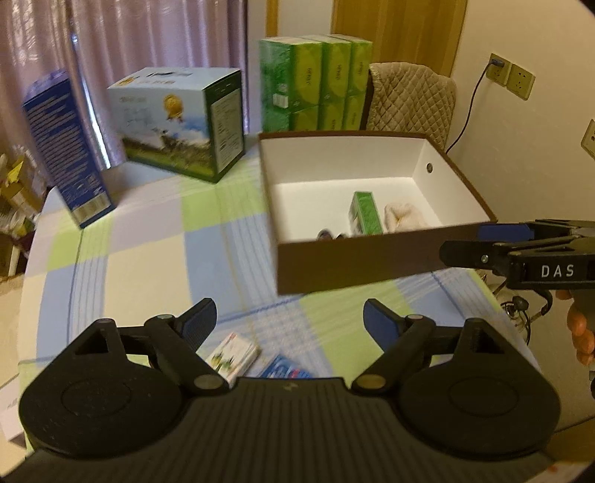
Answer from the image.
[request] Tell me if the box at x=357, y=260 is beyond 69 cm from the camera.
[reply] No.
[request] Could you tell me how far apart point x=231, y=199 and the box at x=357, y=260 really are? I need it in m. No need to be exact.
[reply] 0.28 m.
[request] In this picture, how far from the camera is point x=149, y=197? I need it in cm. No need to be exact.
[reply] 51 cm.
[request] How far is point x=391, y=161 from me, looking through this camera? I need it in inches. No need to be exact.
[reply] 21 in.
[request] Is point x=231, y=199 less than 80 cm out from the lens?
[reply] Yes.
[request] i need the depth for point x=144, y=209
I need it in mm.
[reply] 483 mm.
